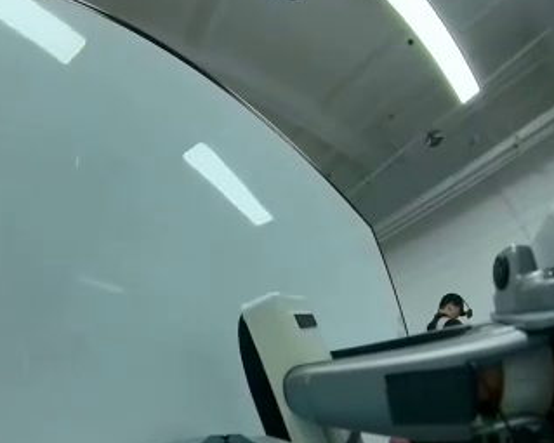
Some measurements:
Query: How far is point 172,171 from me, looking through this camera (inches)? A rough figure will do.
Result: Roughly 11 in from the viewpoint.
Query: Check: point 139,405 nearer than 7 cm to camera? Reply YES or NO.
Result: NO
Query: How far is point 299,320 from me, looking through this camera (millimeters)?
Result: 135 mm or so.
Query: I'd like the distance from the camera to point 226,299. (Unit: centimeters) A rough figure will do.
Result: Looks like 25 cm.
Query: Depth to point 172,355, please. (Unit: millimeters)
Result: Roughly 168 mm.
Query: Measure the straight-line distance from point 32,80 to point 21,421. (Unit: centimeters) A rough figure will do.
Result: Estimated: 29 cm.
